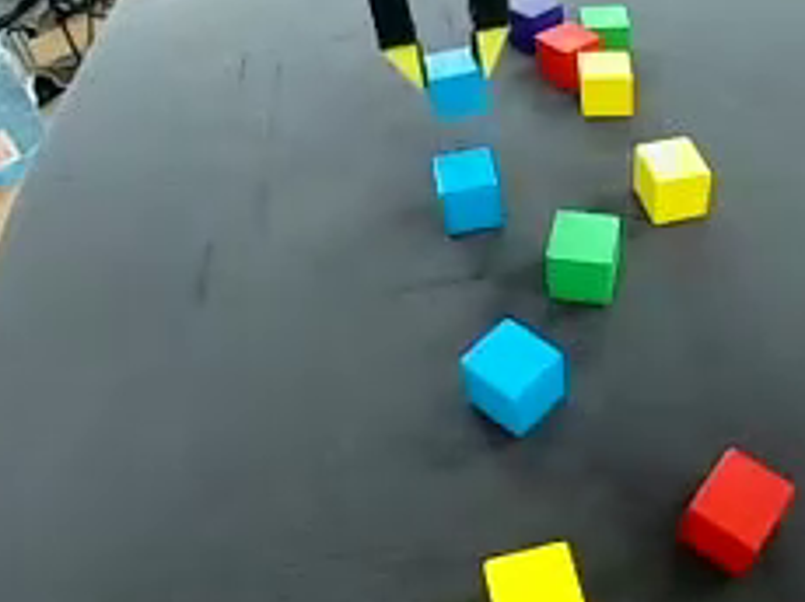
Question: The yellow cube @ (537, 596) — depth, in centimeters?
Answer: 24.3 cm

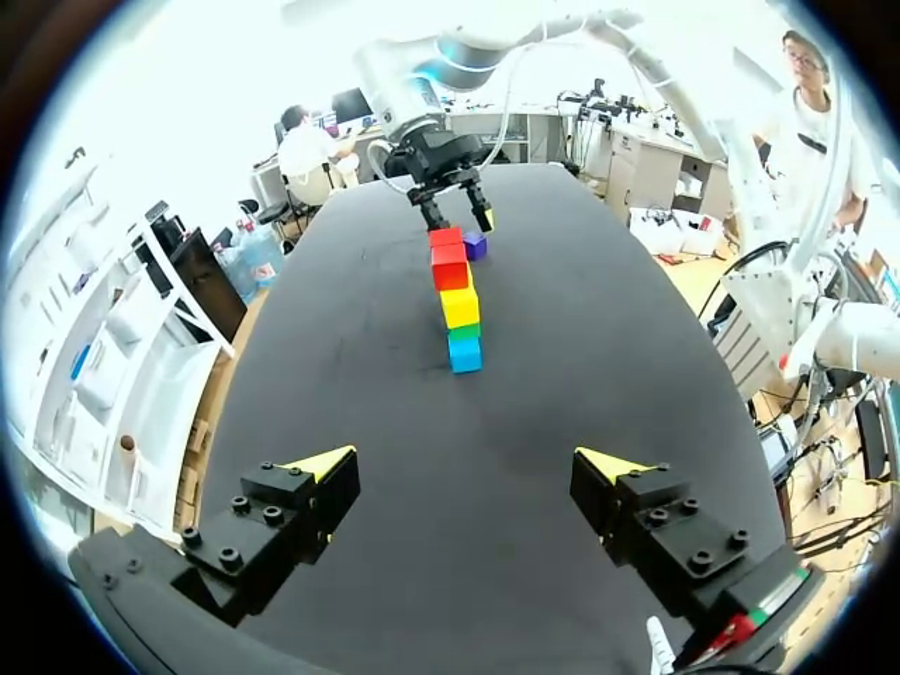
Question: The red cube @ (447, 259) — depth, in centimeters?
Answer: 24.5 cm

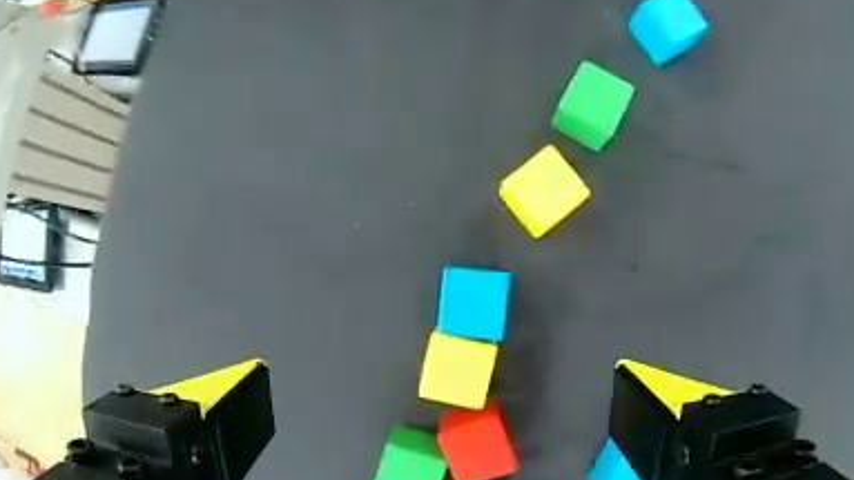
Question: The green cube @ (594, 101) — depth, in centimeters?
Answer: 21.7 cm

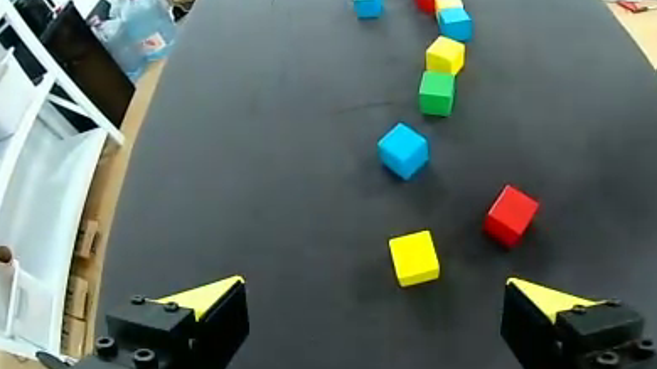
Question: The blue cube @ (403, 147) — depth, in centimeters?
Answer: 29.4 cm

